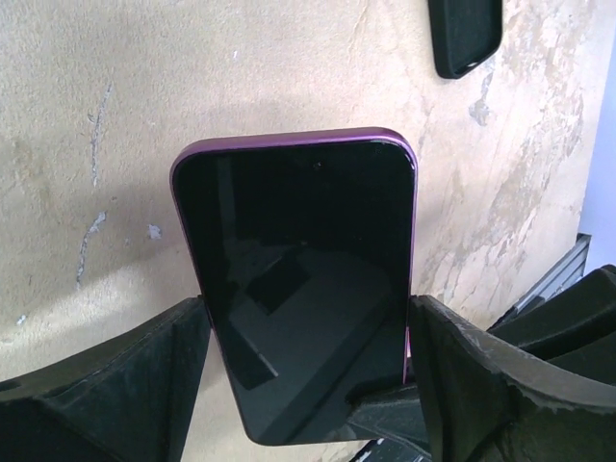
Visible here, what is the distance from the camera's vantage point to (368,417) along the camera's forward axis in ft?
0.56

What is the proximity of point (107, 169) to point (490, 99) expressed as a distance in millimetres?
296

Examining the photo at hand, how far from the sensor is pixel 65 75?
0.455 ft

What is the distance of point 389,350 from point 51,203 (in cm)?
13.1

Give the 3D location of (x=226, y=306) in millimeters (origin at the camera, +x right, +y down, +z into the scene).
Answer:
(-28, 26, 145)

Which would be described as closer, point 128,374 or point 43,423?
point 43,423

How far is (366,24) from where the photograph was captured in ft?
0.72

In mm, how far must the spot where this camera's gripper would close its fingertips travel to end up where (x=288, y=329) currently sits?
13

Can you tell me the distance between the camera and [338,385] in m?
0.17

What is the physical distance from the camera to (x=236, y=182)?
120 millimetres

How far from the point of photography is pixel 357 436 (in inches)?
7.23

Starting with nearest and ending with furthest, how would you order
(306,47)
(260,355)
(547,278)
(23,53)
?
(23,53), (260,355), (306,47), (547,278)

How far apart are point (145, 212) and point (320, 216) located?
0.260 ft

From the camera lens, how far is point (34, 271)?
0.479 ft

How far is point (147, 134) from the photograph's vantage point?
160 millimetres

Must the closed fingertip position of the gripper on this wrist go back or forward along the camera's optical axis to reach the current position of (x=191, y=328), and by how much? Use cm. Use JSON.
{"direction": "back", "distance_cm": 2.2}

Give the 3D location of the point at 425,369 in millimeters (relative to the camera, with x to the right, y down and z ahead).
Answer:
(38, 44, 130)

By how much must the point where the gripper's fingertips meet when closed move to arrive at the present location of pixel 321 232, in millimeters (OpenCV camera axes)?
(3, -26, -19)

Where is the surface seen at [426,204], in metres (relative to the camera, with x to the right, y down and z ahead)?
(0.089, -0.020, 0.304)

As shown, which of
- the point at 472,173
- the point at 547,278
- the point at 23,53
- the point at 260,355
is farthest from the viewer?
the point at 547,278

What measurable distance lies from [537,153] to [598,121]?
0.21m

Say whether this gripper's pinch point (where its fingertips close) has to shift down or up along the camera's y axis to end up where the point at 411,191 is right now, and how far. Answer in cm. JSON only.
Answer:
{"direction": "up", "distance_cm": 3.8}

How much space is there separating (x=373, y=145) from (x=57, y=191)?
0.356 feet

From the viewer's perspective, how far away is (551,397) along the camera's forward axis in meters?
0.06

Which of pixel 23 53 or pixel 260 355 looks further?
pixel 260 355

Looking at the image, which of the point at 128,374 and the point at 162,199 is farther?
the point at 162,199

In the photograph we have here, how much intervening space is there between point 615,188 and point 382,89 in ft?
1.79
